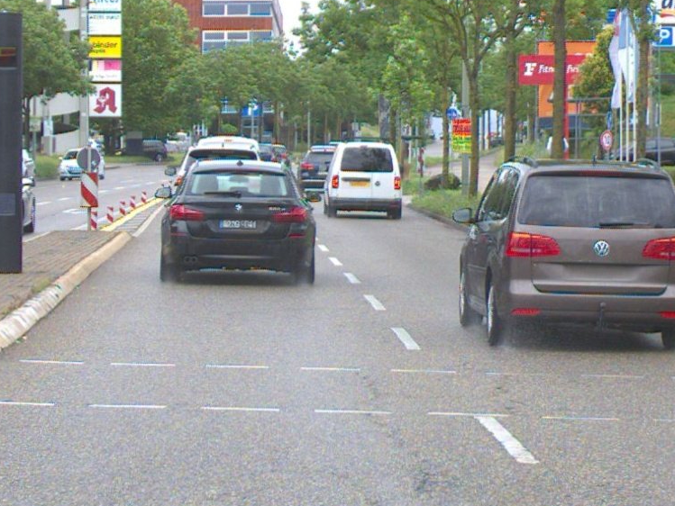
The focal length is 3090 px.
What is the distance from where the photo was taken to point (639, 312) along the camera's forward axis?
82.9ft

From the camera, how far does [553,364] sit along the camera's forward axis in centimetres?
2414

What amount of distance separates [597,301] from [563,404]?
5.02m

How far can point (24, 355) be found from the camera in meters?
23.4

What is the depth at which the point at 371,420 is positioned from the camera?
1843 centimetres

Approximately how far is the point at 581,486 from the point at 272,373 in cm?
753

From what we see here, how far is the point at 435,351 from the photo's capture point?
25604 mm

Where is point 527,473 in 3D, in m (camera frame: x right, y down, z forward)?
(0.95, 1.09, 15.43)

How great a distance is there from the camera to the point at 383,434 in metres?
17.5

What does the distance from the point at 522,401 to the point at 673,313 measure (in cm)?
501

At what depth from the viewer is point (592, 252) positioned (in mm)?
25198

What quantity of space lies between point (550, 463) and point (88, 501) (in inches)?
128

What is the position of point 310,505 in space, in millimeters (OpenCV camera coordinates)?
(-119, 1117, 13747)

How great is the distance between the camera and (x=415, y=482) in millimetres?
15073

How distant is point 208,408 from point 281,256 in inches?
647

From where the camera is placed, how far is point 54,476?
1481 cm

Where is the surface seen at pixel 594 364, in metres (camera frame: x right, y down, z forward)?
(2.02, 0.87, 24.26)

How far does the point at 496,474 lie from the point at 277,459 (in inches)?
50.5
